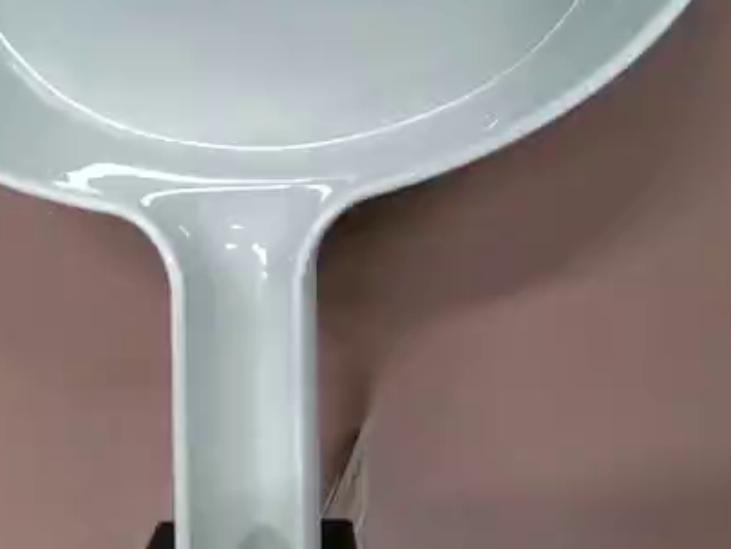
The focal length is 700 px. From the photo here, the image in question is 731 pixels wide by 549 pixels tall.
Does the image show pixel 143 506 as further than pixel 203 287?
Yes

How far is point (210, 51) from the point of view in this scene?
0.650 feet

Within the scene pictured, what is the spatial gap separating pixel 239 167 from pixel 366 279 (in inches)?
2.03

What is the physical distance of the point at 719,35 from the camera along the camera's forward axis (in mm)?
197

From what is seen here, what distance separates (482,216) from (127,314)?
0.111 metres

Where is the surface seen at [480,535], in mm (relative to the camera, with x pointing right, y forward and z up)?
(36, 220, -82)

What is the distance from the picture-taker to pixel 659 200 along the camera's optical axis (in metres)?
0.204

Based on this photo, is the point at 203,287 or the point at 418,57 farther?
the point at 418,57

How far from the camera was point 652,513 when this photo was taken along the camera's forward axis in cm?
21.8

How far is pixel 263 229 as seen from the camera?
0.154 meters

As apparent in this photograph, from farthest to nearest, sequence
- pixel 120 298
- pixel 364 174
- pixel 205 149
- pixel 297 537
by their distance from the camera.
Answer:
pixel 120 298 → pixel 205 149 → pixel 364 174 → pixel 297 537

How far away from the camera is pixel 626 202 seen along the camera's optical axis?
0.670 ft

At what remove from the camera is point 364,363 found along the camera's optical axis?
0.696 ft

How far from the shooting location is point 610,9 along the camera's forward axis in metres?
0.165

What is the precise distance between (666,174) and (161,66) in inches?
5.68

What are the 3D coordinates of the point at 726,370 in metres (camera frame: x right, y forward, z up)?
(0.103, 0.211, -0.028)

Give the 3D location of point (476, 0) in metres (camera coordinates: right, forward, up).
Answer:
(0.030, 0.195, 0.074)

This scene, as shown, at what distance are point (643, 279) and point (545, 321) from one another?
2.9 cm

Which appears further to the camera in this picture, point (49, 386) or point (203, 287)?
point (49, 386)

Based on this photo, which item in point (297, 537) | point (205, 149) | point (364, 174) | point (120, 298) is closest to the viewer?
point (297, 537)

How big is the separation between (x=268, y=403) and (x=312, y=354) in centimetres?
1.4

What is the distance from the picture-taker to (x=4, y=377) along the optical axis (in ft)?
0.704

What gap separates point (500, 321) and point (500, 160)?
0.046 meters
